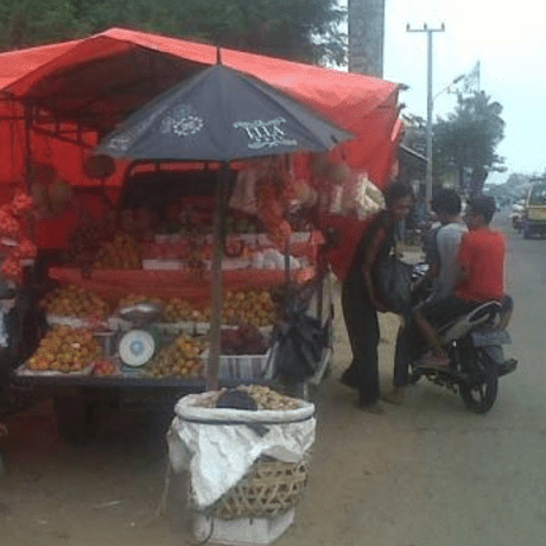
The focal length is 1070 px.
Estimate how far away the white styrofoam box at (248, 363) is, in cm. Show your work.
Edge pixels: (219, 369), (271, 363)
Physical size ≈ 32.0 cm
Apparent size = √((271 − 219)² + (369 − 363)²) = 52 px
Distance = focal length × physical size ÷ apparent size = 1070 × 32.0 ÷ 52 = 658.5 cm
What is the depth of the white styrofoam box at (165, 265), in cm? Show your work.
Edge pixels: (142, 265), (184, 265)
Physical size ≈ 28.0 cm
Apparent size = 184 − 142 = 42 px
Distance = focal length × physical size ÷ apparent size = 1070 × 28.0 ÷ 42 = 713.3 cm
